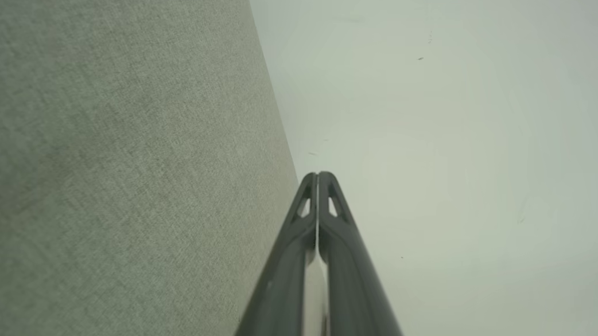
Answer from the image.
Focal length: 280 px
Q1. How far would I have to move to get from the surface at 487,6 to the surface at 575,79 in a straight line?
A1. 194 millimetres.

Q2. Is the surface at 276,198 in front of the surface at 529,156, as seen from the camera?
A2. Yes.

Q3. What's the z-distance of the surface at 487,6 from the camera?
A3. 429 millimetres.

Q4. Seen from the camera, which is farther off, the surface at 485,73 or the surface at 43,124?
A4. The surface at 485,73.

Q5. please estimate depth for the surface at 575,79
A5. 422 millimetres.

Q6. How far does the camera sit from the surface at 342,42?
A6. 515 millimetres.

